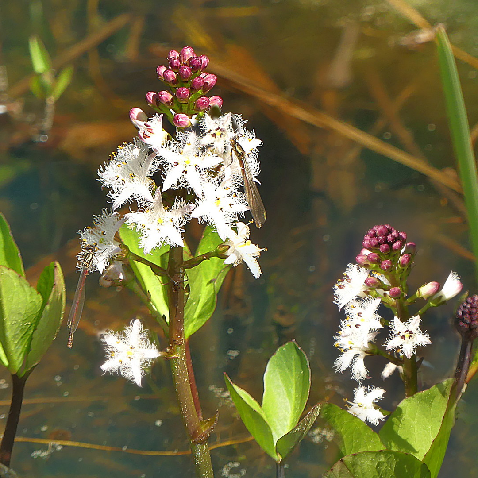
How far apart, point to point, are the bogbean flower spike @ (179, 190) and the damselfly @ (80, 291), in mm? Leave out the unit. 51
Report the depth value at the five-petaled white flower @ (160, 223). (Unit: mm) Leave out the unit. 201
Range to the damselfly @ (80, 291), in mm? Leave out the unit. 223
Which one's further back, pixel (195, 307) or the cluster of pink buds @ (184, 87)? pixel (195, 307)
